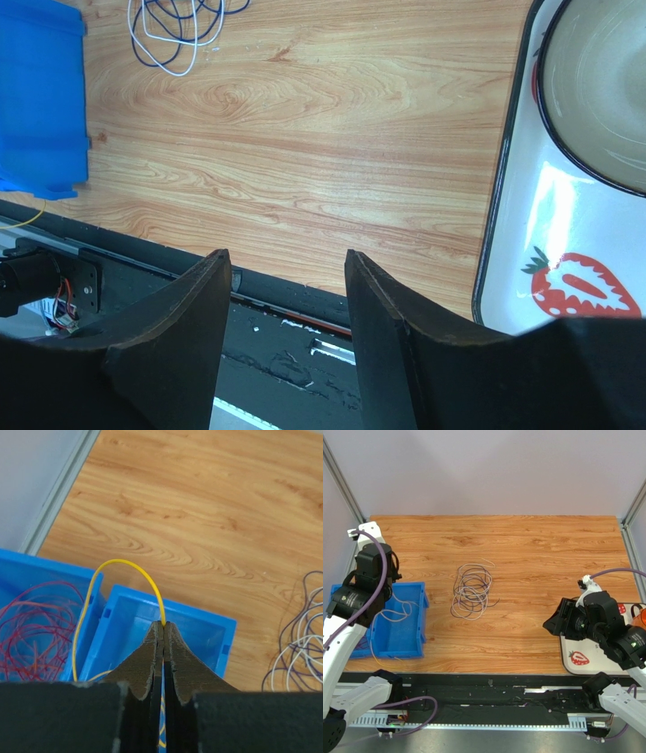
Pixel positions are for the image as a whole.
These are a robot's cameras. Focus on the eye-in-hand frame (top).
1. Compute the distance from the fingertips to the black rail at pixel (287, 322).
23.9 cm
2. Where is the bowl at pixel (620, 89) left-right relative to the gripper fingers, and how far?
19.1 cm right
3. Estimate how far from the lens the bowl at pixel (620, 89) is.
21.9 cm
